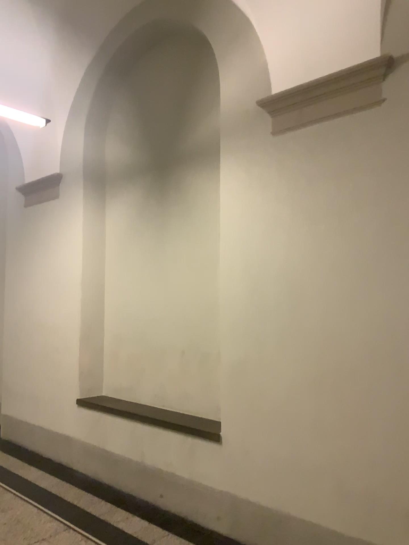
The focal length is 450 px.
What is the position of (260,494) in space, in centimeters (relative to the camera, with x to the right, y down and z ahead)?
(37, 152, 301)

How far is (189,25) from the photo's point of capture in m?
3.86

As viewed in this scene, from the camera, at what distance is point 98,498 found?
12.5 feet

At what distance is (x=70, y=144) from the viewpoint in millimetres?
4855

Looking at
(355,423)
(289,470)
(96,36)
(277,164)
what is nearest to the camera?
(355,423)

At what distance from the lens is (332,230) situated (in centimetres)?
280

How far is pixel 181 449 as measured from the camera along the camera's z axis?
354cm

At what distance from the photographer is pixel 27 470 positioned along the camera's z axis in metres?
4.37

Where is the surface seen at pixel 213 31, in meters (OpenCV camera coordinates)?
(0.08, -1.88, 3.62)

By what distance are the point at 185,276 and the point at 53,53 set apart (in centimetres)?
275

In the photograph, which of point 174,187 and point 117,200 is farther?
point 117,200

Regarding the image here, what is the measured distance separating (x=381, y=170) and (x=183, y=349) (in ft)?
7.24

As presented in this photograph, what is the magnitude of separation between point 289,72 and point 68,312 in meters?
3.26

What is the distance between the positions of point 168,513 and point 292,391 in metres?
1.55

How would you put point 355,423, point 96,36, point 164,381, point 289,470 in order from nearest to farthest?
point 355,423 → point 289,470 → point 164,381 → point 96,36

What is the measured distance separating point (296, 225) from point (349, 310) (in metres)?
0.66

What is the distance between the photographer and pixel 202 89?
399 centimetres

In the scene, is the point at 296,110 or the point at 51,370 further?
the point at 51,370

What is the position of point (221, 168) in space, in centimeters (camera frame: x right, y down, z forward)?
(13, -73, 337)

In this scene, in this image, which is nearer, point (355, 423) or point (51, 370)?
point (355, 423)

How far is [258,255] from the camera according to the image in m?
3.15

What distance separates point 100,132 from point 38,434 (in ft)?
10.9

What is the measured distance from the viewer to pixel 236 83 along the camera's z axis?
336 cm
